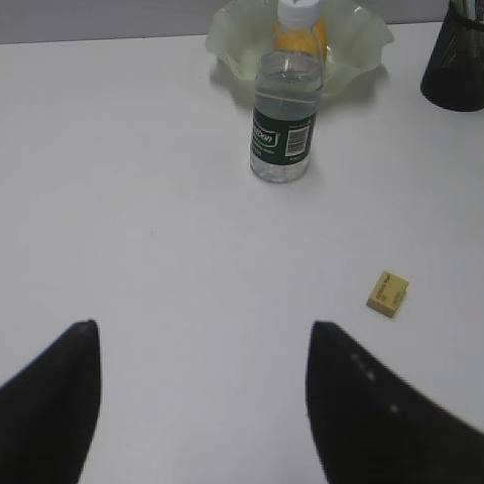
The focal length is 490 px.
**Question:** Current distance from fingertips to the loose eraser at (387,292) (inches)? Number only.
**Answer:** 12.3

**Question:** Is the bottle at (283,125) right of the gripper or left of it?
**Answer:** right

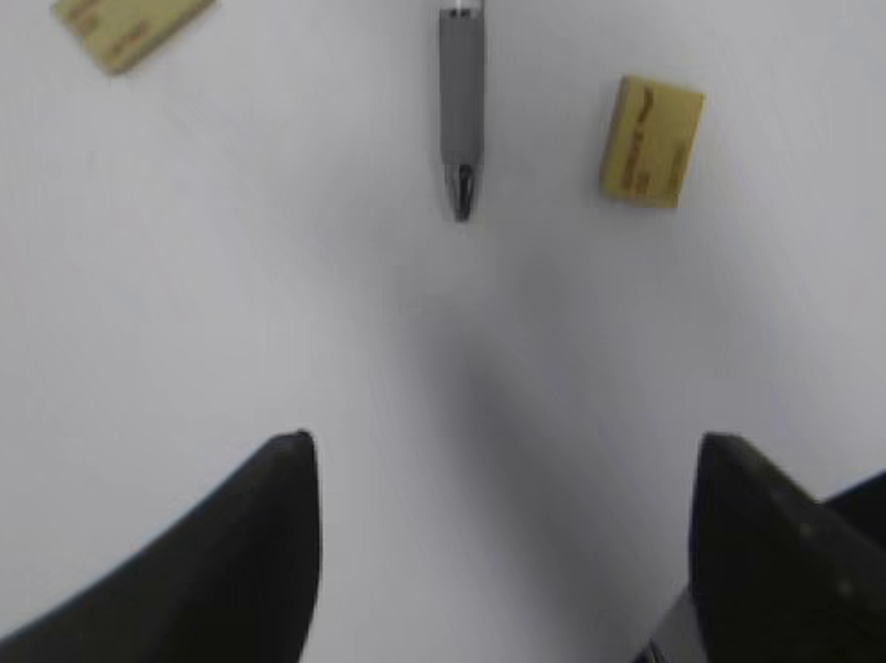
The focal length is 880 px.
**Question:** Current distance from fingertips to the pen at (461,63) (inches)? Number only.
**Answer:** 5.6

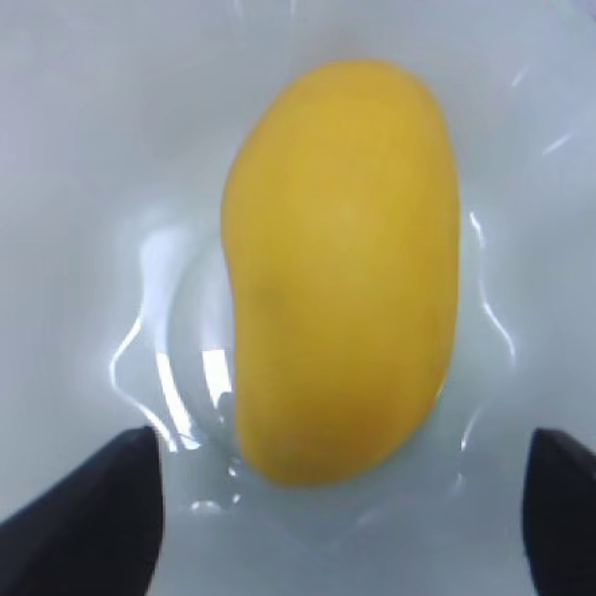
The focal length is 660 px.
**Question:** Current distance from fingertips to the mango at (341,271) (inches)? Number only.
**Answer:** 2.1

